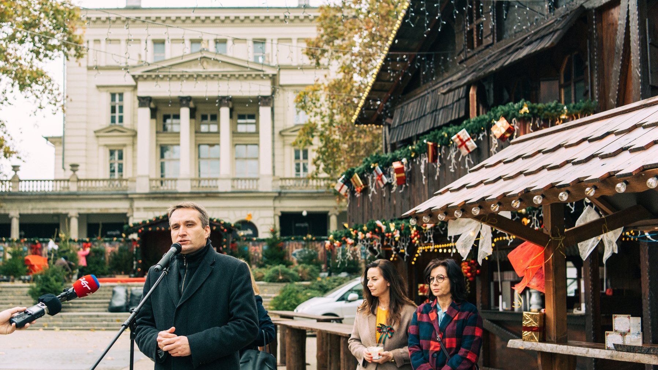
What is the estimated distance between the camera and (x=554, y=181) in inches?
241

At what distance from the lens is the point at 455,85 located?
14.4m

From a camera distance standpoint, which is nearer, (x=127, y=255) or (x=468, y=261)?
(x=468, y=261)

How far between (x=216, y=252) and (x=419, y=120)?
43.7 ft

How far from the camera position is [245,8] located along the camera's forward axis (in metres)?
49.5

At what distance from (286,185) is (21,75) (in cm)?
1982

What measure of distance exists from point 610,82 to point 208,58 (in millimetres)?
35242

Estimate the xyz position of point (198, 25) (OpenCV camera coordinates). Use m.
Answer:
(-8.41, -10.26, 48.75)

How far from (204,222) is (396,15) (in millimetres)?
22260

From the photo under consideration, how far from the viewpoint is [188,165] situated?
160 ft

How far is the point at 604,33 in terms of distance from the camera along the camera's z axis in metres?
11.9

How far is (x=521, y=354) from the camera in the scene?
12.3m

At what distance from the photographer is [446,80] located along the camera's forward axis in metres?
17.0

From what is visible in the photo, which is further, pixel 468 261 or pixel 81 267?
pixel 81 267

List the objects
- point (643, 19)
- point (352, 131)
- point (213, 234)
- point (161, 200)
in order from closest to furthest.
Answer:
point (643, 19) → point (352, 131) → point (213, 234) → point (161, 200)

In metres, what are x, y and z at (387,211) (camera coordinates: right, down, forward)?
(1.29, 0.57, 16.61)

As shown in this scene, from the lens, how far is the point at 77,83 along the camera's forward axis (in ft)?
167

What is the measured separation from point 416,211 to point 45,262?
2981 cm

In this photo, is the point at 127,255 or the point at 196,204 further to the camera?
the point at 127,255

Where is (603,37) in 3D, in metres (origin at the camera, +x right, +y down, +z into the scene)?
(4.30, -2.31, 11.91)

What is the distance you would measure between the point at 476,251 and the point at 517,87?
3.53 meters

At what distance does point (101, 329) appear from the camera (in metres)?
25.7

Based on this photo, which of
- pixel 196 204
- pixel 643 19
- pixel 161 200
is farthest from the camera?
pixel 161 200
